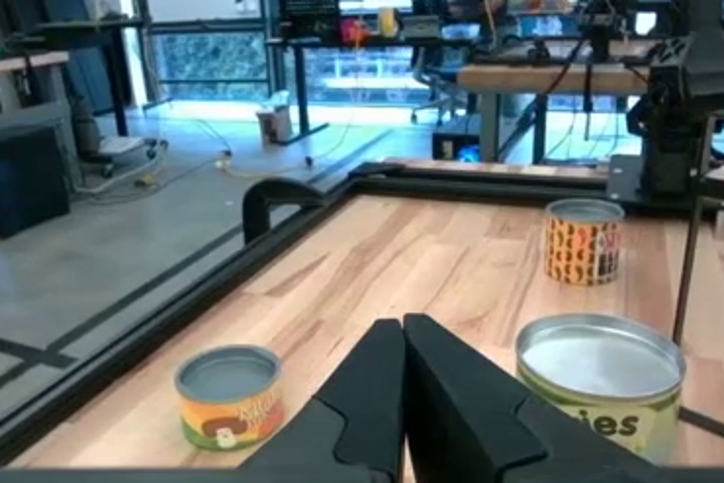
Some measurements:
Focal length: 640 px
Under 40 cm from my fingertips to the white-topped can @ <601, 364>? Yes
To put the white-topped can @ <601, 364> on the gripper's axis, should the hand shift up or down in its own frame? Down
